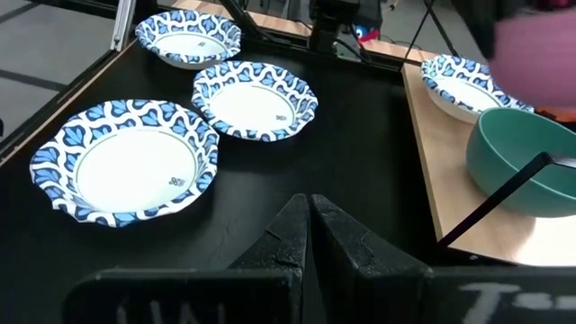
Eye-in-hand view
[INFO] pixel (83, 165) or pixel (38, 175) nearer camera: Pixel (38, 175)
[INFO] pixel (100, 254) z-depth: 11.2 inches
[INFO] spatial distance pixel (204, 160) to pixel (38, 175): 6.2 inches
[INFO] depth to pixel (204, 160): 13.4 inches
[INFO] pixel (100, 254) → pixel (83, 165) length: 4.3 inches
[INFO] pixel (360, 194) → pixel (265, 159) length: 5.4 inches
